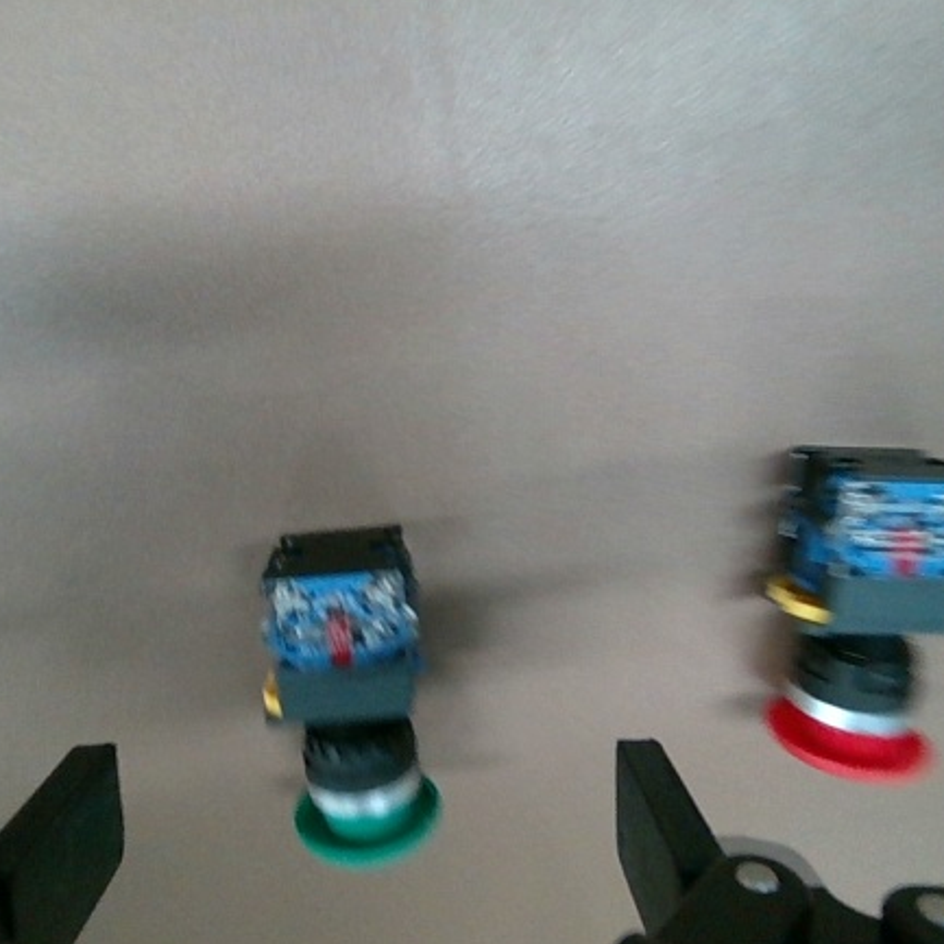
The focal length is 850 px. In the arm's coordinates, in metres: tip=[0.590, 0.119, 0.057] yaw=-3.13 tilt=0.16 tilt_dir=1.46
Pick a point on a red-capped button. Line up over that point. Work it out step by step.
Red-capped button: pixel (873, 578)
Spot straight below the gripper: (378, 666)
Offset right in the picture ≈ 0.113 m
Offset up in the picture ≈ 0.020 m
Picture right, in the arm's axes = (cos(yaw), sin(yaw)) = (cos(-3.13), sin(-3.13)) = (-1.000, -0.012)
Picture up, in the arm's axes = (-sin(yaw), cos(yaw)) = (0.012, -1.000)
Move = offset right × picture right + offset up × picture up = 0.113 × (-1.000, -0.012) + 0.020 × (0.012, -1.000) = (-0.113, -0.021) m
Target = tip + move = (0.590, 0.119) + (-0.113, -0.021) = (0.477, 0.098) m
Distance to move = √((-0.113)² + (-0.021)²) = 0.115 m
Lined up before moving (within 0.02 m)? 0.115 ≥ 0.02, so no
